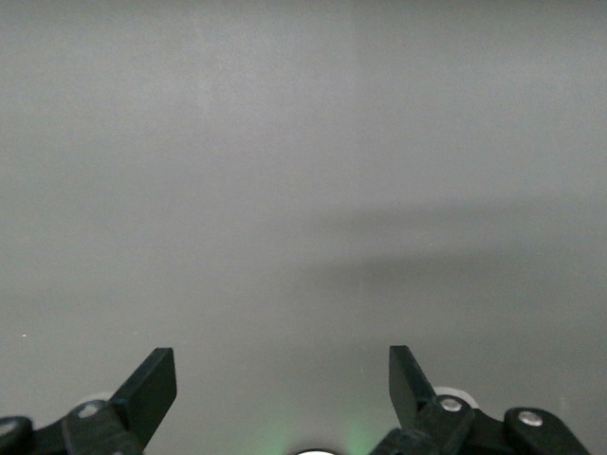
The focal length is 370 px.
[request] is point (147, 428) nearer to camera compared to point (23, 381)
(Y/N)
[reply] Y
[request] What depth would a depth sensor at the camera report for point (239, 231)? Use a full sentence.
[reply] Relative to the camera, point (239, 231) sits at a depth of 57.0 centimetres.
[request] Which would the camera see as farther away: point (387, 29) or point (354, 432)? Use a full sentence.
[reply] Measured from the camera, the farther of point (387, 29) and point (354, 432) is point (354, 432).
